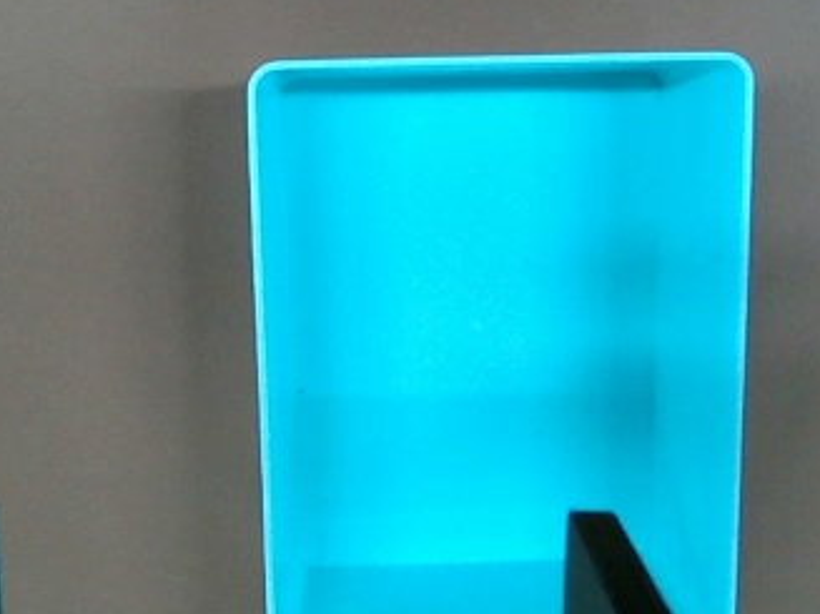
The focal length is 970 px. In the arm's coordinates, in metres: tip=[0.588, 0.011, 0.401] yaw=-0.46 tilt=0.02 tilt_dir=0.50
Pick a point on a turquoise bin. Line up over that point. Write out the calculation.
Turquoise bin: pixel (502, 241)
Spot straight below the gripper: (321, 213)
Gap right in the picture ≈ 0.104 m
Gap up in the picture ≈ -0.018 m
Picture right, in the arm's axes = (cos(yaw), sin(yaw)) = (cos(-0.46), sin(-0.46)) = (0.896, -0.444)
Picture up, in the arm's axes = (-sin(yaw), cos(yaw)) = (0.444, 0.896)
Move = gap right * picture right + gap up * picture up = 0.104 * (0.896, -0.444) + (-0.018) * (0.444, 0.896) = (0.085, -0.062) m
Target = tip + move = (0.588, 0.011) + (0.085, -0.062) = (0.673, -0.051) m
Length of the move = sqrt(0.085^2 + (-0.062)^2) = 0.105 m
Lined up already (within 0.02 m)? 0.105 >= 0.02, so no
